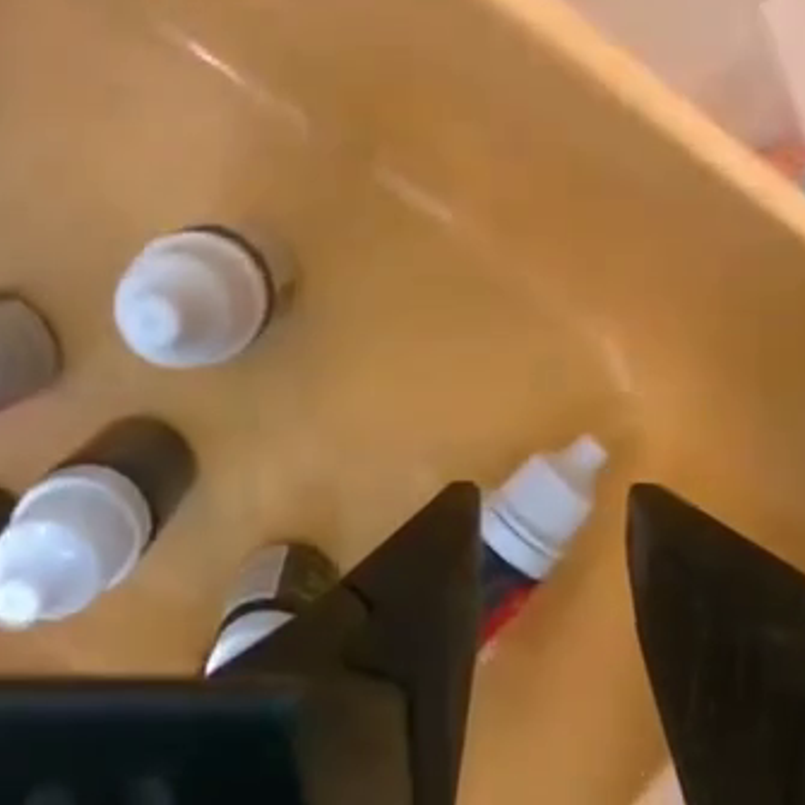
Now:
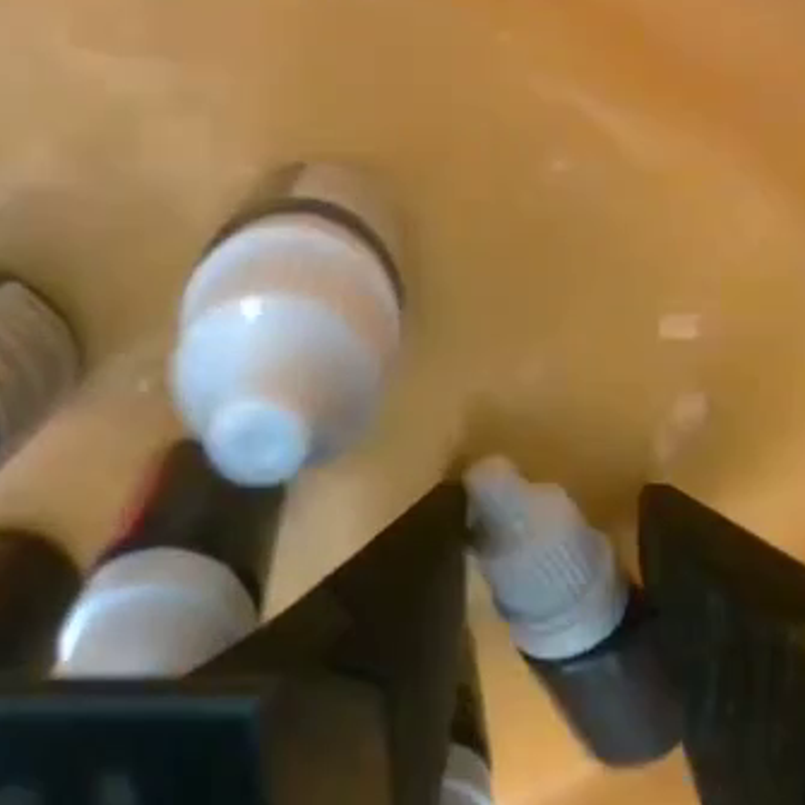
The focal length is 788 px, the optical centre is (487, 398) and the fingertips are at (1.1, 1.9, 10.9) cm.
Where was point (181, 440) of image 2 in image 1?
[120, 418]
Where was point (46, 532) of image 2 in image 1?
[6, 487]
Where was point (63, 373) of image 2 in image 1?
[47, 364]
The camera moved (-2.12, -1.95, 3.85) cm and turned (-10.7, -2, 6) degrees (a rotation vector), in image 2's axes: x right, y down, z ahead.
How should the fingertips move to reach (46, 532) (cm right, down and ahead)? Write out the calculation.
Match in image 1: (6, 487)
Lens distortion: small
Corrected for the turn = (6, 487) rotated by (10.7, 2, -6) degrees = (51, 386)
Shift in y = 386 - 532 = -146 px
Pixels from centre = 386 - 398 = -12 px
Depth = (focal length * move down - pixels from centre * move ahead) / shift = (788 * (-1.95) - (-12) * 3.85) / (-146) = (-1536.6 - (-46.2)) / (-146) = -1490.4 / (-146) = 10.2 cm
Right of the camera = (x - centre x) * depth / focal length = (46 - 487) * 10.2 / 788 = -5.7 cm
Down from the camera = (y - centre y) * depth / focal length = (532 - 398) * 10.2 / 788 = 1.7 cm
Offset = (right, down, depth) - fingertips = (-5.7, 1.7, 10.2) - (1.1, 1.9, 10.9) = (-6.8, -0.2, -0.7) cm
Would the fingertips close on that exact spot? no
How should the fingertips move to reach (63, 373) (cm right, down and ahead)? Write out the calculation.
Match in image 1: (47, 364)
Lens distortion: small
Corrected for the turn = (47, 364) rotated by (10.7, 2, -6) degrees = (65, 261)
Shift in y = 261 - 373 = -112 px
Pixels from centre = 261 - 398 = -137 px
Depth = (focal length * move down - pixels from centre * move ahead) / shift = (788 * (-1.95) - (-137) * 3.85) / (-112) = (-1536.6 - (-527.45)) / (-112) = -1009.15 / (-112) = 9.0 cm
Right of the camera = (x - centre x) * depth / focal length = (63 - 487) * 9.0 / 788 = -4.8 cm
Down from the camera = (y - centre y) * depth / focal length = (373 - 398) * 9.0 / 788 = -0.3 cm
Offset = (right, down, depth) - fingertips = (-4.8, -0.3, 9.0) - (1.1, 1.9, 10.9) = (-5.9, -2.2, -1.9) cm
Would the fingertips close on that exact spot? no
